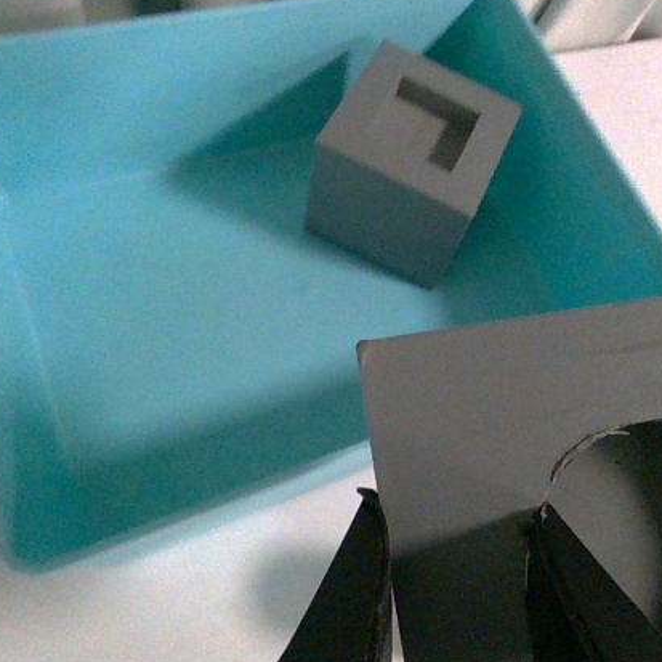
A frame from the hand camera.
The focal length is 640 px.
width across the gray cube @ (409, 151): 87 mm.
